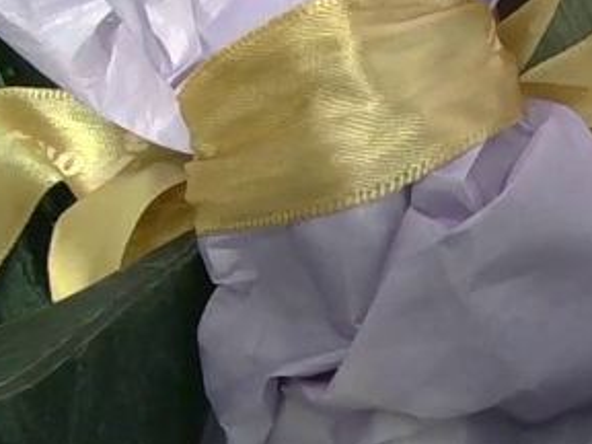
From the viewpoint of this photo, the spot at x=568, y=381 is 0.112m away.
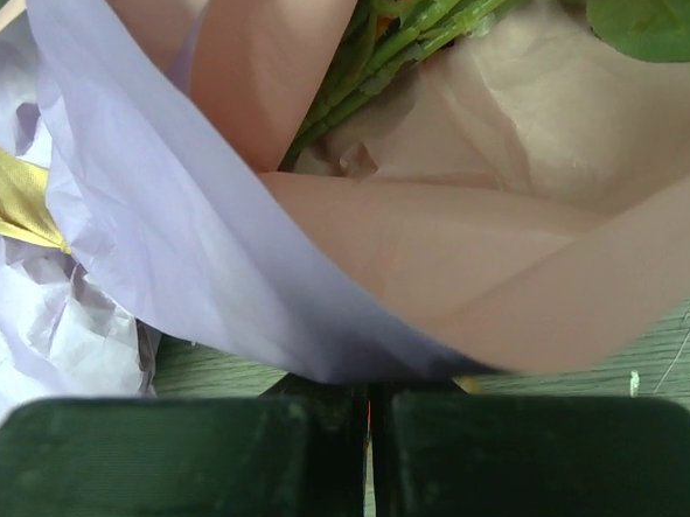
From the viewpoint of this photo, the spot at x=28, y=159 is 0.136m away.
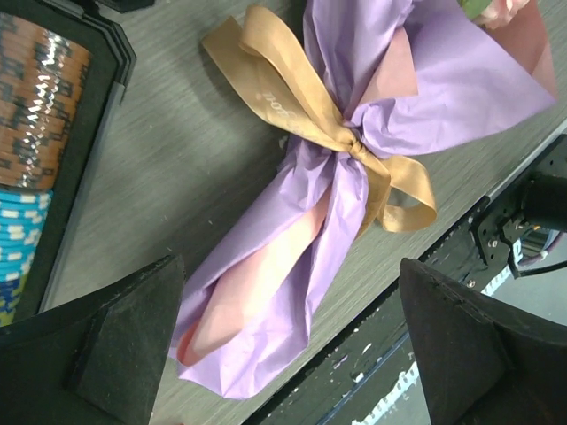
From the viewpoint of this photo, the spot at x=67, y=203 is 0.195m away.
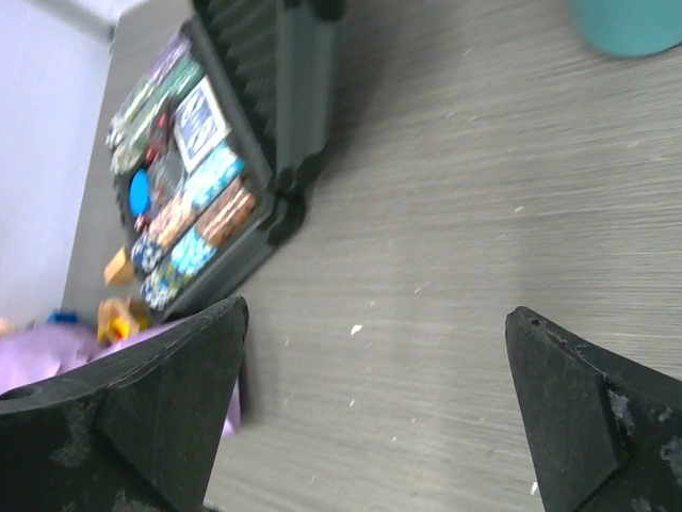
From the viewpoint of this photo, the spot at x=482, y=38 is 0.383m away.
